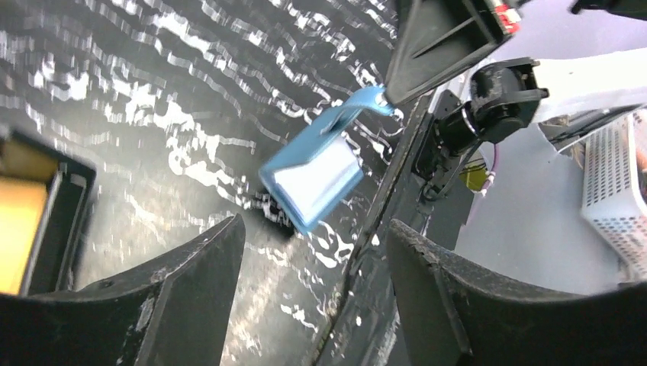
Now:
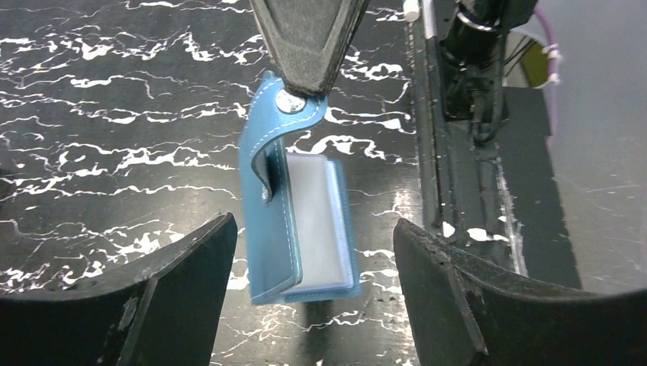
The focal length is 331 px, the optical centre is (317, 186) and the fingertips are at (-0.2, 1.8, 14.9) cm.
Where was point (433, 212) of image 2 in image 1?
[371, 223]
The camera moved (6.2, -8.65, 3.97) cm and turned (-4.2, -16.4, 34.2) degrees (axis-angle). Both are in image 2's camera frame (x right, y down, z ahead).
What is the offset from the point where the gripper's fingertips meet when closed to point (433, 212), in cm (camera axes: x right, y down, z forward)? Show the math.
Same point in image 1: (371, 223)
Lens distortion: small
Corrected for the turn = (371, 223) rotated by (4.2, 16.4, -34.2) degrees = (476, 133)
Disparity in y = 133 - 212 = -79 px
Pixels from centre = 133 - 186 = -53 px
Depth = (focal length * move down - pixels from centre * move ahead) / disparity = (331 * (-8.65) - (-53) * 3.97) / (-79) = (-2863.15 - (-210.41)) / (-79) = -2652.74 / (-79) = 33.6 cm
Right of the camera = (x - centre x) * depth / focal length = (433 - 317) * 33.6 / 331 = 11.8 cm
Down from the camera = (y - centre y) * depth / focal length = (212 - 186) * 33.6 / 331 = 2.6 cm
From the fingertips = (right, down, depth) - fingertips = (11.8, 2.6, 33.6) - (-0.2, 1.8, 14.9) = (12.0, 0.8, 18.7) cm
If I closed now, would that point be between the fingertips? no
